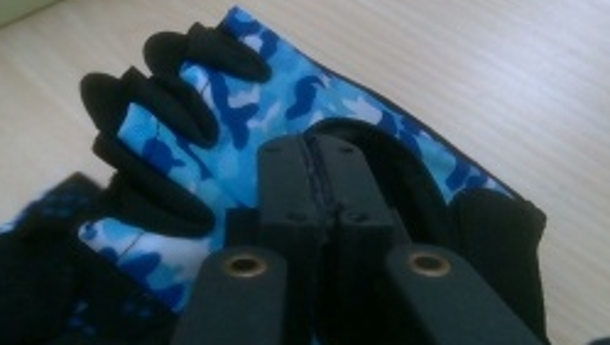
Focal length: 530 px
Q: Locate a blue camouflage glove and estimate the distance from the camera (millimeters).
A: column 275, row 111, 146 millimeters
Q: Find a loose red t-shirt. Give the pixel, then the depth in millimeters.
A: No loose red t-shirt visible
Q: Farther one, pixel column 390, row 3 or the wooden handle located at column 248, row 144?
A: Not in frame
